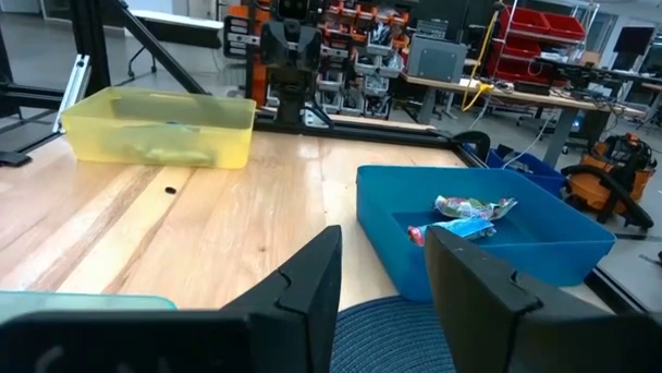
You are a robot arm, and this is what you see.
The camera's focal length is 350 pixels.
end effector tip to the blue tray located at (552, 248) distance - 12 in.
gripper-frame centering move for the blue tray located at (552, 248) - Right 7 in, down 5 in.
